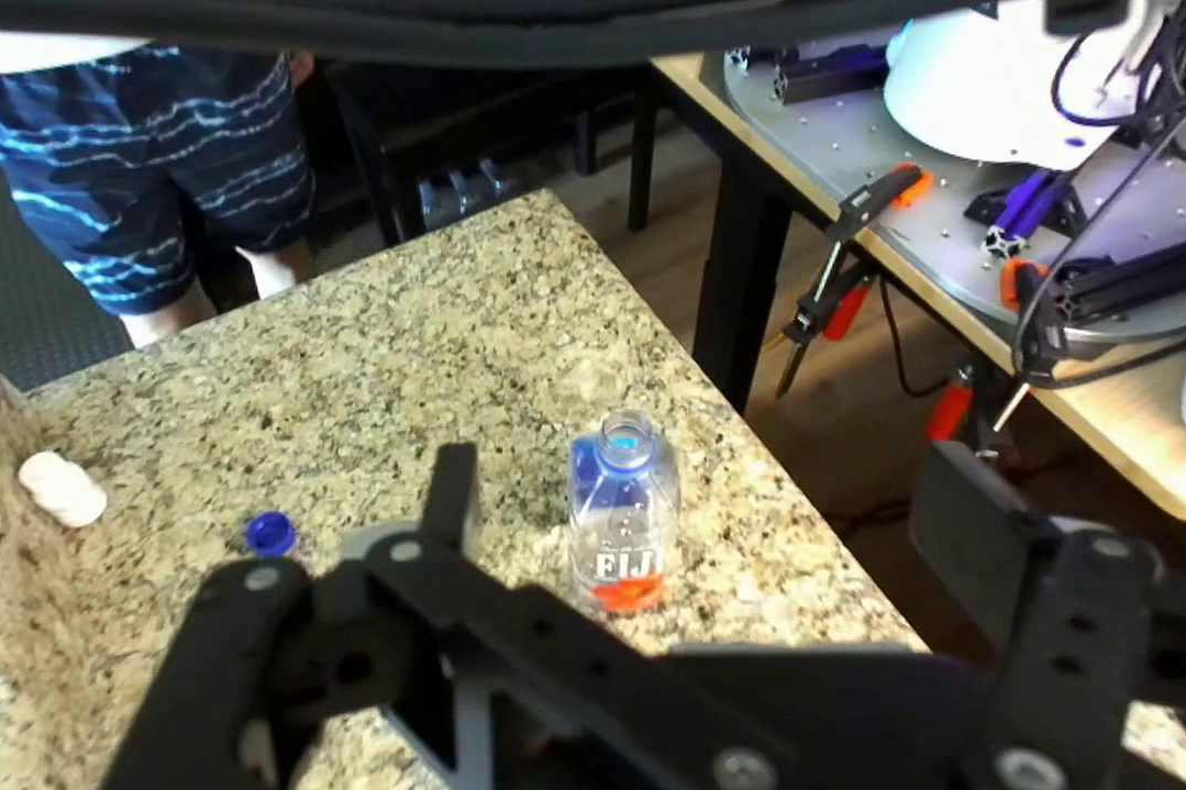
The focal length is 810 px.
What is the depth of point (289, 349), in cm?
67.5
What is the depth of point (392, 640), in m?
0.113
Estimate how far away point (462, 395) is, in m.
0.642
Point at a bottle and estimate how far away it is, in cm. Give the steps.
Pixel: (621, 492)
Endpoints: (571, 511), (678, 511)
Span in pixels = 678 - 571 = 107 px
Actual span ~ 6.1 cm
Depth = focal length * actual span / span in pixels = 810 * 6.1 / 107 = 46.2 cm
